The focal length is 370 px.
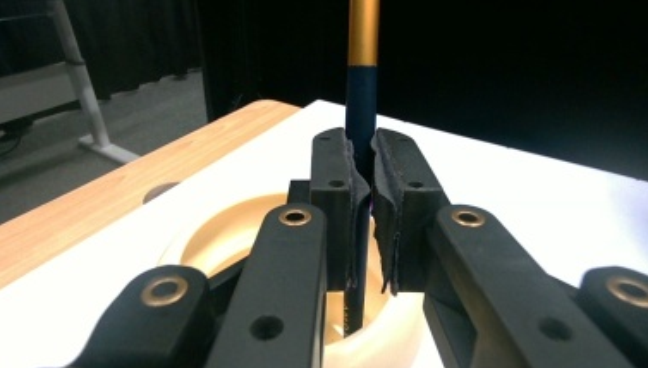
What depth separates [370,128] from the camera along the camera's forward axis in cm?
11.0

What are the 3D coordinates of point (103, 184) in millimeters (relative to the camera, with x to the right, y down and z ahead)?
(-219, 1, 377)

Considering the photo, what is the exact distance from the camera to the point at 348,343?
11.2 centimetres

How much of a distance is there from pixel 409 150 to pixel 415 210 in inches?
0.97

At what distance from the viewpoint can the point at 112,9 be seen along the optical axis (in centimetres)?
200.0

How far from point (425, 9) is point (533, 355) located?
2.725 feet

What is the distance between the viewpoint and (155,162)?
41.4 cm

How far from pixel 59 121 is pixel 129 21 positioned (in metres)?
0.669

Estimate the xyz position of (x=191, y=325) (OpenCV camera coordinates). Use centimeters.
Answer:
(-1.9, 2.0, 5.4)

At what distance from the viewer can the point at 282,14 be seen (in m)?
1.163

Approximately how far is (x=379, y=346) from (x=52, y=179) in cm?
177.6

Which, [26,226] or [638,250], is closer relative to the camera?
[638,250]

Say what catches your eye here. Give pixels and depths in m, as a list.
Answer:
- dark pen [360,133]: 0.110 m
- holder [229,246]: 0.171 m

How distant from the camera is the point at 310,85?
1202mm

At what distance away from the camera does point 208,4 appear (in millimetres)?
1248

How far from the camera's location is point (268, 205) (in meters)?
0.172

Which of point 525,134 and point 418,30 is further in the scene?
point 418,30

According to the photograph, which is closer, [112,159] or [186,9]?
[112,159]
